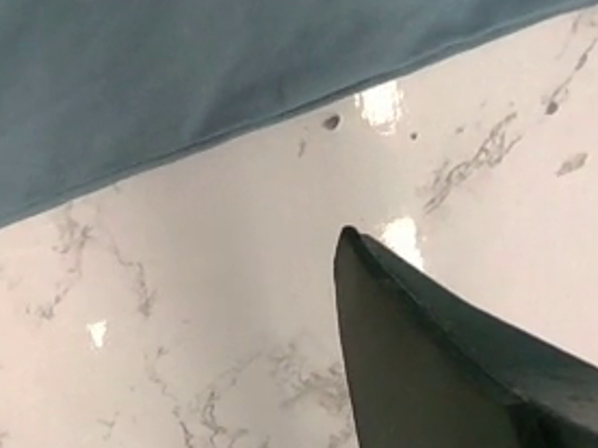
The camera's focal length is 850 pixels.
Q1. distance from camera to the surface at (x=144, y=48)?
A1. 221 millimetres

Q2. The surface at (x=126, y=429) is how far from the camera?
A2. 298 millimetres

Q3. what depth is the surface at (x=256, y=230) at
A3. 268 millimetres

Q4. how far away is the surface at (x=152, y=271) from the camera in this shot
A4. 265 millimetres

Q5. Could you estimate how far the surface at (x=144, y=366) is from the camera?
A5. 284 millimetres

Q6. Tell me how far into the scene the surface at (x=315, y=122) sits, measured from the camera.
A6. 253 millimetres

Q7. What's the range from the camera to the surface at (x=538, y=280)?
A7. 316 millimetres

